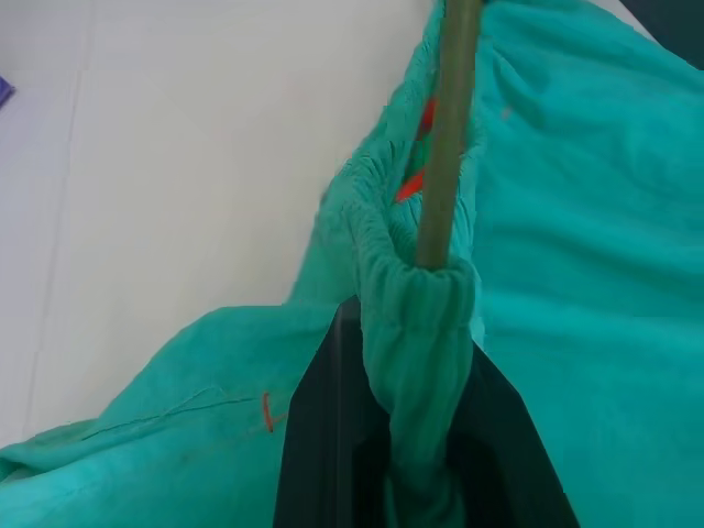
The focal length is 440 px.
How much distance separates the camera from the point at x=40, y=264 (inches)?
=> Its depth is about 10.5 inches.
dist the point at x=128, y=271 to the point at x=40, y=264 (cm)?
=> It's about 6.9 centimetres.
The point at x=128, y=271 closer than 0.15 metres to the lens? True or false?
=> false
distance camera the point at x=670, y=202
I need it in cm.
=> 19.0 centimetres from the camera.
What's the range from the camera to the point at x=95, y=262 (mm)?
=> Around 255 millimetres.
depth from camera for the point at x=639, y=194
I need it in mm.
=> Close to 199 millimetres.
